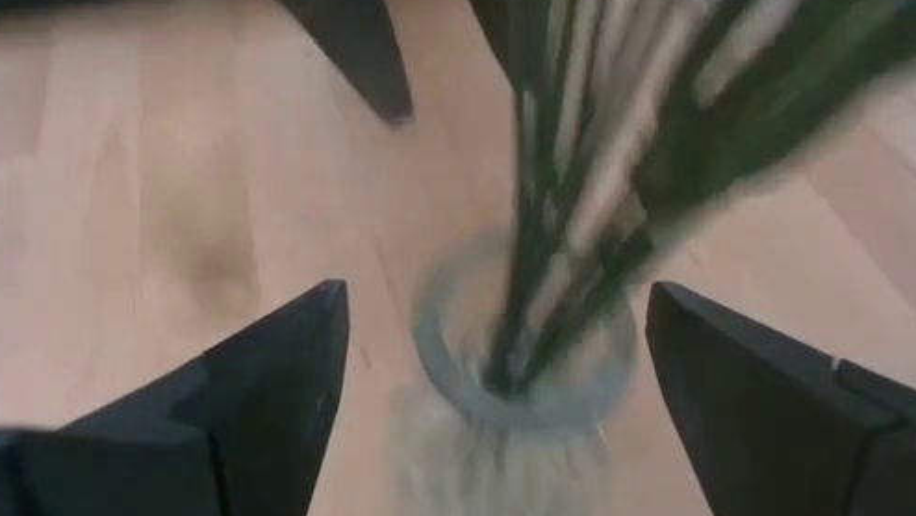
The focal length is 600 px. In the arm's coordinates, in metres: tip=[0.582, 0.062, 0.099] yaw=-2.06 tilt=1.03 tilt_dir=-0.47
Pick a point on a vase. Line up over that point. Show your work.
Vase: pixel (499, 457)
Spot straight below the gripper: (492, 459)
Error right in the picture ≈ 0.002 m
Error up in the picture ≈ 0.001 m
Picture right, in the arm's axes = (cos(yaw), sin(yaw)) = (cos(-2.06), sin(-2.06)) = (-0.470, -0.883)
Picture up, in the arm's axes = (-sin(yaw), cos(yaw)) = (0.883, -0.470)
Move = error right × picture right + error up × picture up = 0.002 × (-0.470, -0.883) + 0.001 × (0.883, -0.470) = (0.000, -0.002) m
Target = tip + move = (0.582, 0.062) + (0.000, -0.002) = (0.582, 0.060) m
Distance to move = √(0.000² + (-0.002)²) = 0.002 m
Lined up before the move (within 0.02 m)? 0.002 < 0.02, so yes
